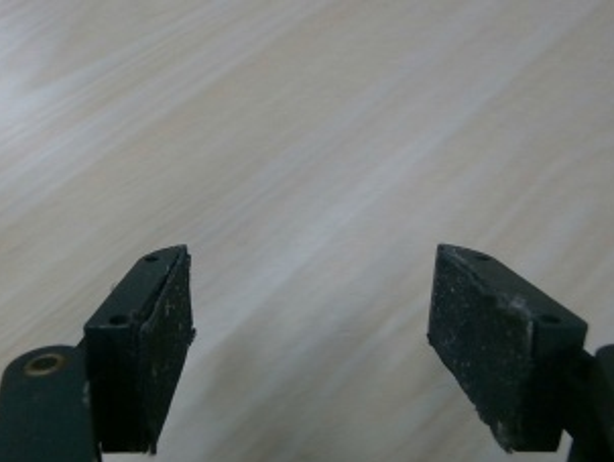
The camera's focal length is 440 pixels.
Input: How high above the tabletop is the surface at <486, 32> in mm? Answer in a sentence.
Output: It's 0 mm up.
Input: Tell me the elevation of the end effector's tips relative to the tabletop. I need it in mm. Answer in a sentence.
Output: I'd estimate 20 mm.
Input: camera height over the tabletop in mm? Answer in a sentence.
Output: It's 126 mm up.
